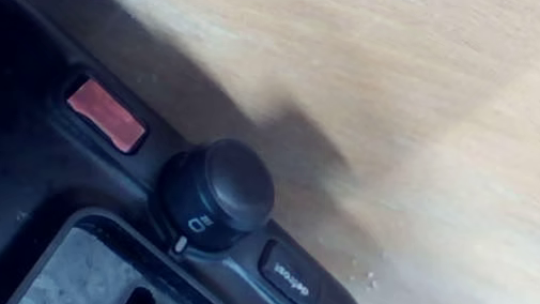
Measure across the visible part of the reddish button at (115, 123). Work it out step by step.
Physical size ~ 2.6 cm
Edges: (78, 89), (137, 142)
Size in pixels = sqrt((137 - 78)**2 + (142 - 89)**2) = 79 px
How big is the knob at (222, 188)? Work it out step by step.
Physical size ~ 3.9 cm
Edges: (171, 222), (263, 163)
Size in pixels = sqrt((263 - 171)**2 + (222 - 163)**2) = 109 px
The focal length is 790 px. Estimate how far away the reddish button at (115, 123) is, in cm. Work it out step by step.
Distance from the camera = focal length * physical size / size in pixels = 790 * 2.6 / 79 = 26.0 cm
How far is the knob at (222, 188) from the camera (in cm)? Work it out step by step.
Distance from the camera = focal length * physical size / size in pixels = 790 * 3.9 / 109 = 28.3 cm
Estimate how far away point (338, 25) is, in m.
0.29
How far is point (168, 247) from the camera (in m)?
0.27
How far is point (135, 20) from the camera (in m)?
0.32
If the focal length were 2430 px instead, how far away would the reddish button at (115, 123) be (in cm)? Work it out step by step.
Distance from the camera = focal length * physical size / size in pixels = 2430 * 2.6 / 79 = 80.0 cm
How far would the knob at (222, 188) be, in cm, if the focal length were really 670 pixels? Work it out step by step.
Distance from the camera = focal length * physical size / size in pixels = 670 * 3.9 / 109 = 24.0 cm
